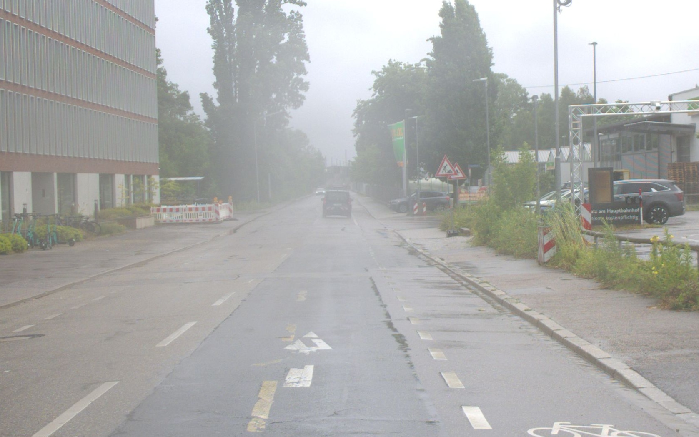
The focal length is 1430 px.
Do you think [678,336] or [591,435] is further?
[678,336]

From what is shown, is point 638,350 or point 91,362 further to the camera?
point 638,350

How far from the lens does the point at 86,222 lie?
58.8m

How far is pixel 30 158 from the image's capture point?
70.8 m

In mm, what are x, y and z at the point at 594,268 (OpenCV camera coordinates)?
(4395, 894, 25632)

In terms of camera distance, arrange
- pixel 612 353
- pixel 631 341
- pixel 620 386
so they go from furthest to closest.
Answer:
pixel 631 341, pixel 612 353, pixel 620 386

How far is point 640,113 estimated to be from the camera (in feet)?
114

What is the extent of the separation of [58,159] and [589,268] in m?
53.9

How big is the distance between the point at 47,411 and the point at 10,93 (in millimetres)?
59627

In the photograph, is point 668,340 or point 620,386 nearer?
point 620,386

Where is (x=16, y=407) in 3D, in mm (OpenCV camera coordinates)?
(-2350, 1322, 10060)

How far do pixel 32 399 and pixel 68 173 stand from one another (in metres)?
68.9

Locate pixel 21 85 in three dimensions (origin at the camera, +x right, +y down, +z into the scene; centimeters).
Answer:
(-1587, -639, 6903)

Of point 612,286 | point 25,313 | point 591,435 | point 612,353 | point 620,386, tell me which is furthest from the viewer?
point 612,286

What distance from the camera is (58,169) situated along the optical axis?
78.1 metres

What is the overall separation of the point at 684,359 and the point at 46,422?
6199mm

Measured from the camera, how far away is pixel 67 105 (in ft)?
257

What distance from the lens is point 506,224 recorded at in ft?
133

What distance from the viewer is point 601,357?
45.2 feet

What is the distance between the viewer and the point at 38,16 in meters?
72.7

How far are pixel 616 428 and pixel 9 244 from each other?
1513 inches

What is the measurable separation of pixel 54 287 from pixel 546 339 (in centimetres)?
1369

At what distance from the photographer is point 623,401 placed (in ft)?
35.7
